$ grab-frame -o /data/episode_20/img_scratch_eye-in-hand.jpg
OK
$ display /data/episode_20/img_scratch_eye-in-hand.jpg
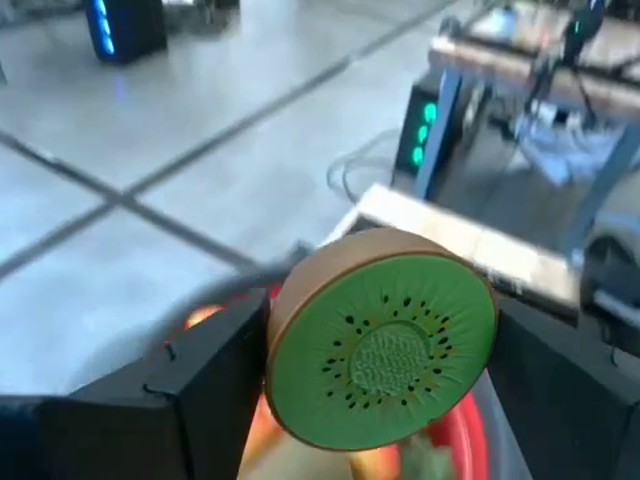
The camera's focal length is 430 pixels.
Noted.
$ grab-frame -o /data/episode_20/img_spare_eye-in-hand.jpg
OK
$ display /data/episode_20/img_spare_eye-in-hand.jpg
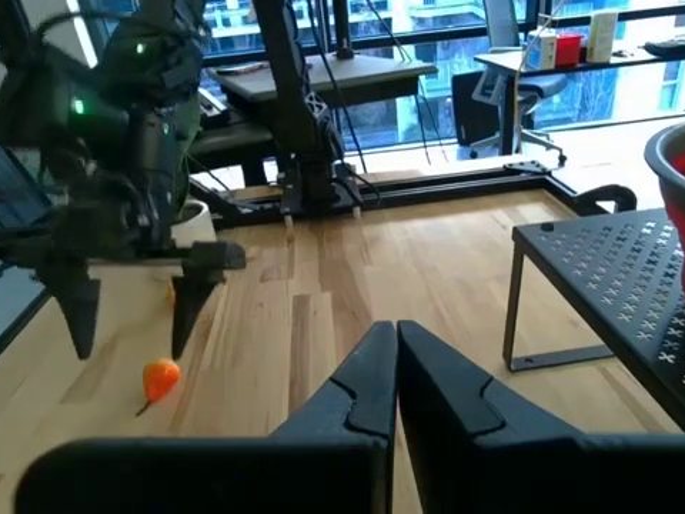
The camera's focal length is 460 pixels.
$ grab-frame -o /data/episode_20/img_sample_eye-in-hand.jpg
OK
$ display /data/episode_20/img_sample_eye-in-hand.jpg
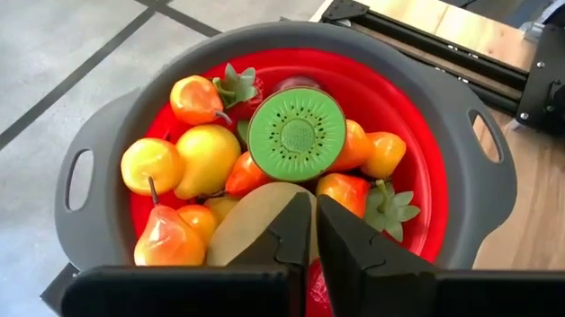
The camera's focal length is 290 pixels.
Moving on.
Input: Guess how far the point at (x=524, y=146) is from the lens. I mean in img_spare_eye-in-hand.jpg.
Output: I'd say 3.38 metres.
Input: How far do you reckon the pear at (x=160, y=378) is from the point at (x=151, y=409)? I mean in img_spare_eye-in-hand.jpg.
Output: roughly 0.03 metres
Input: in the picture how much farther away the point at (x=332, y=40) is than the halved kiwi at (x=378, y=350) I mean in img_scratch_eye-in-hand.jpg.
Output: Close to 3.63 metres.
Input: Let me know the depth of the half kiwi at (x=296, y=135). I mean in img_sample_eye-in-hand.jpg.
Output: 0.15 metres.
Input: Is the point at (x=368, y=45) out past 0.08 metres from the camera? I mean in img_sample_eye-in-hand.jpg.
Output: Yep
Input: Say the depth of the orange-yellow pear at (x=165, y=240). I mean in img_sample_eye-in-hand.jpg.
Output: I'd estimate 0.13 metres.
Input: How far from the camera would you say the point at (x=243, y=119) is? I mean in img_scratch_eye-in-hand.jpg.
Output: Roughly 2.58 metres from the viewpoint.
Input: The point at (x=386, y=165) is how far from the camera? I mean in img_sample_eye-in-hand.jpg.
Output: 0.18 metres from the camera.
